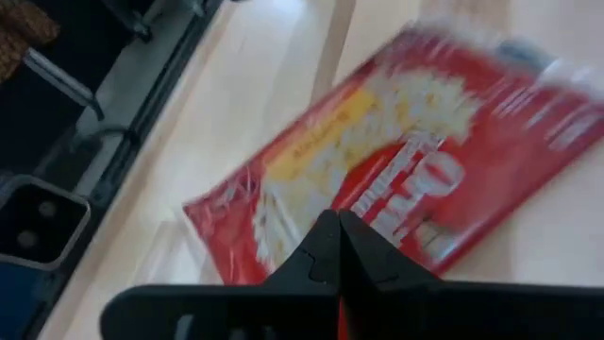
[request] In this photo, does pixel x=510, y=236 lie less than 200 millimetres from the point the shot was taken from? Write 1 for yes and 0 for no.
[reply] 1
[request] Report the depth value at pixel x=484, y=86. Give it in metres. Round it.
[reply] Approximately 0.13 metres
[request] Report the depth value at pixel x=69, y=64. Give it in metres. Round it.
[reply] Approximately 1.62 metres
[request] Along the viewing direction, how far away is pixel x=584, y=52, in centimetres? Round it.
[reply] Approximately 13 centimetres
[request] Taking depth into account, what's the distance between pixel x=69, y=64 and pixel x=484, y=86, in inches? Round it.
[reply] Approximately 82 inches
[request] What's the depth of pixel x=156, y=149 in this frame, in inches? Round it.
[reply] Approximately 8 inches
